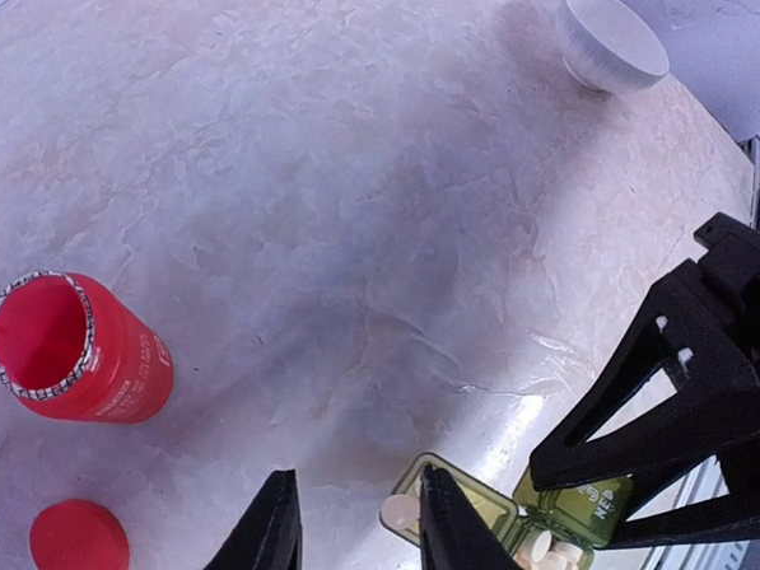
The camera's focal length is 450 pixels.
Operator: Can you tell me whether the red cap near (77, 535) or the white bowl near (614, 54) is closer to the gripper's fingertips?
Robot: the red cap
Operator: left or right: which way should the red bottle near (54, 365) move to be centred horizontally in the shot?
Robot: right
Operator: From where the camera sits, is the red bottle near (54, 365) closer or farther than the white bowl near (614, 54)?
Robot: closer
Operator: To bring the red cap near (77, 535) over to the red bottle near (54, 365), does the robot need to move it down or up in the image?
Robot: up
